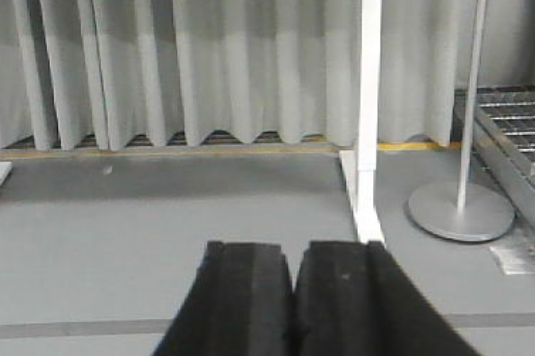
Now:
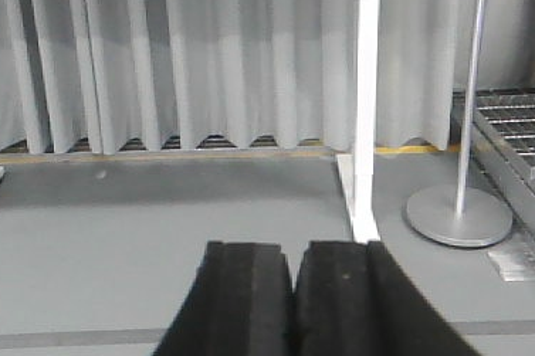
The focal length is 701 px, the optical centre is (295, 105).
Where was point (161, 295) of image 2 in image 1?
[166, 288]
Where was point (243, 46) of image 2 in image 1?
[247, 43]
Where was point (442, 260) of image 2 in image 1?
[443, 254]
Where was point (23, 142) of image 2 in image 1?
[30, 138]
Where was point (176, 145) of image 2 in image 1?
[182, 141]
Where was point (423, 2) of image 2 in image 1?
out of view
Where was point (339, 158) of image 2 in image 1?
[342, 154]
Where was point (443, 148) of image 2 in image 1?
[445, 144]
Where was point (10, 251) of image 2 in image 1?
[18, 244]
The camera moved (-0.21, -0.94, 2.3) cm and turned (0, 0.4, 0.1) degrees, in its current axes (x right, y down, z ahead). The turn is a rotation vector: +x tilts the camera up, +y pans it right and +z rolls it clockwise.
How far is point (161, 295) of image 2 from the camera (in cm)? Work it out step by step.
Same point in image 1: (166, 288)
Lens distortion: small
With the camera's turn undone = (166, 288) rotated by (0, -0.4, -0.1) degrees = (161, 288)
Parallax in y = 288 - 295 = -7 px, too small to triangulate
Estimated depth ~ 157.5 cm
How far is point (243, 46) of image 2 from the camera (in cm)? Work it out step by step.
Same point in image 1: (247, 43)
Lens distortion: small
With the camera's turn undone = (247, 43) rotated by (0, -0.4, -0.1) degrees = (242, 43)
Parallax in y = 43 - 46 = -3 px, too small to triangulate
Estimated depth ~ 205.6 cm
